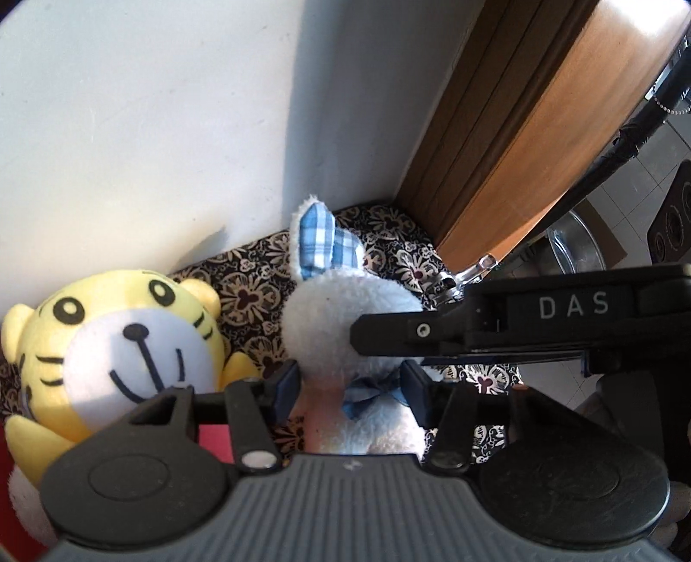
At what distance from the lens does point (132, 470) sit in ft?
0.150

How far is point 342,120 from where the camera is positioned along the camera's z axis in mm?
191

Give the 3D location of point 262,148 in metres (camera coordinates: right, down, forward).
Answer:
(-0.056, -0.085, 0.175)

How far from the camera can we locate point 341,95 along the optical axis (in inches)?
6.74

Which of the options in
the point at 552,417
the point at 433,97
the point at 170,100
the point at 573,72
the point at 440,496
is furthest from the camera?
the point at 433,97

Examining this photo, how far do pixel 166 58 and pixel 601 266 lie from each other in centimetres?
112.4

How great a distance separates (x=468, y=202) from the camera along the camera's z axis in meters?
0.248

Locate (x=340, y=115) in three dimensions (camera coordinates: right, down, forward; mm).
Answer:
(-9, -113, 186)

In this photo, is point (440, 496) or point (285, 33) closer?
point (440, 496)

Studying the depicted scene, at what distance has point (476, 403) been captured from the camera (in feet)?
0.281

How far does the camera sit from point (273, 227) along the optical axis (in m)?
0.245

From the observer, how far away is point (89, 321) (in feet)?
0.331

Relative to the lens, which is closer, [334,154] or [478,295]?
[478,295]

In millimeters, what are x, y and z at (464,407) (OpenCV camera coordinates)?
(32, 34, 83)

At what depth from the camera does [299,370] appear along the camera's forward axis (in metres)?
0.135

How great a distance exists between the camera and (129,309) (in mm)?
117

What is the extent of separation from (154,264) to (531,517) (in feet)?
0.791

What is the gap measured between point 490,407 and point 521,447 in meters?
0.028

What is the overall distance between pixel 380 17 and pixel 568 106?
0.164m

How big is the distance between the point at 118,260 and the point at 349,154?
0.183m

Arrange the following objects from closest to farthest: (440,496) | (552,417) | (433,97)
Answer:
(440,496) → (552,417) → (433,97)

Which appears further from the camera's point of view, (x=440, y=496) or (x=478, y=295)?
(x=478, y=295)

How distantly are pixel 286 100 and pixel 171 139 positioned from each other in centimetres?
6.7
